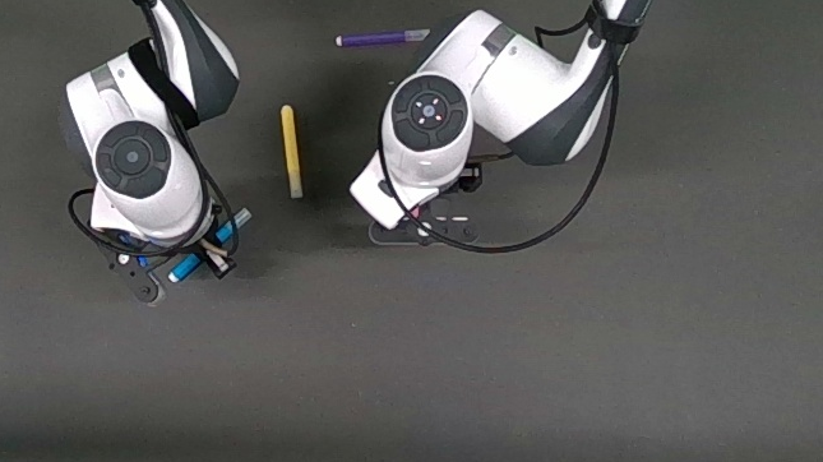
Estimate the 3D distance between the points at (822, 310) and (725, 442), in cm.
20.9
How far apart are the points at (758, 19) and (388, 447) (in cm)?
77.7
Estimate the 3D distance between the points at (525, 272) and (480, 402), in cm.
17.2
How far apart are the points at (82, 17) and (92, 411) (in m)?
0.559
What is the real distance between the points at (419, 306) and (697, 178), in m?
0.404
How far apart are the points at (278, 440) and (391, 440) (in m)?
0.134
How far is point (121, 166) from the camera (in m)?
0.735
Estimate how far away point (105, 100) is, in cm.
78.0
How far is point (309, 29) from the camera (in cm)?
119.3
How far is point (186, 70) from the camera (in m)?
0.798
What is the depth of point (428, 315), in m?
1.043
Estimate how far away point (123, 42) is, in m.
1.198
